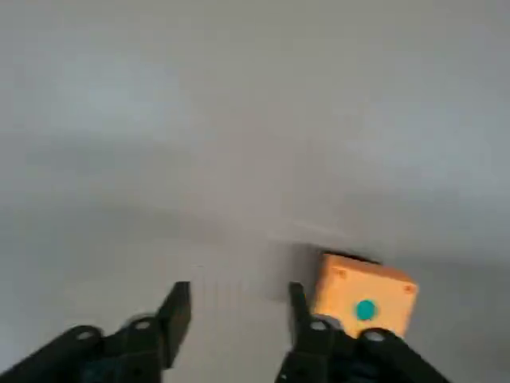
**Question:** fingers to the green button at [365, 309] how far
Use cm. Roughly is fine. Don't use digits.
**Answer:** Twenty centimetres

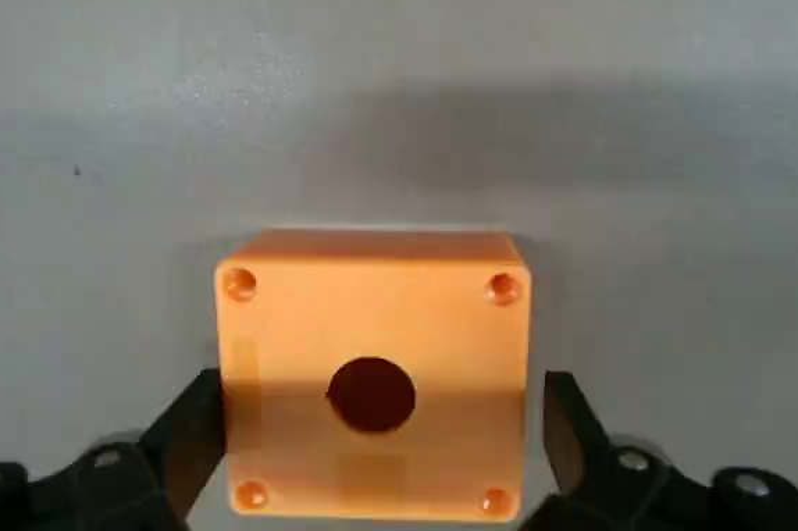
**Question:** fingers to the orange box at [376, 346] how far
Use cm. Roughly is fine. Don't use digits.
**Answer:** Three centimetres

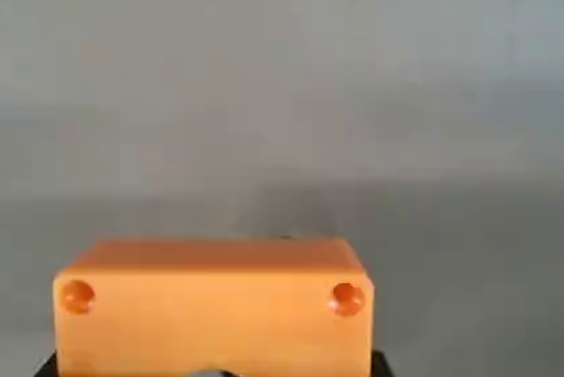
**Question:** fingers to the orange box at [150, 313] how far
Use cm. Roughly is fine. Don't use digits.
**Answer:** Four centimetres

